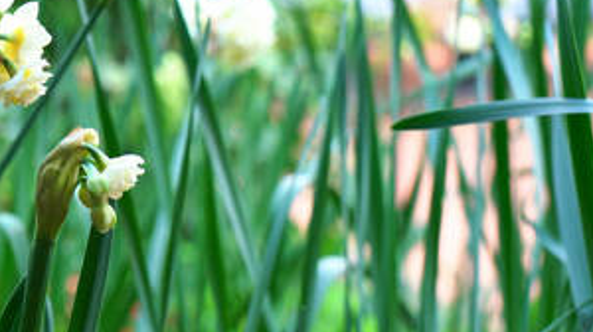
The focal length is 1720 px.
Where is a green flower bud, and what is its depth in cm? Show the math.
Pixel: (60, 180)
Opposite edges: (40, 238), (80, 129)
Apparent size = √((80 − 40)² + (238 − 129)²) = 116 px
Actual size ≈ 4.9 cm
Depth = focal length × actual size / apparent size = 1720 × 4.9 / 116 = 72.7 cm
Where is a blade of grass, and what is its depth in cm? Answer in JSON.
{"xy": [508, 230], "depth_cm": 101.9}
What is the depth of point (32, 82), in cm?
76.0
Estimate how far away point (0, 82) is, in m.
0.763
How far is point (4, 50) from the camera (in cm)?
76.7
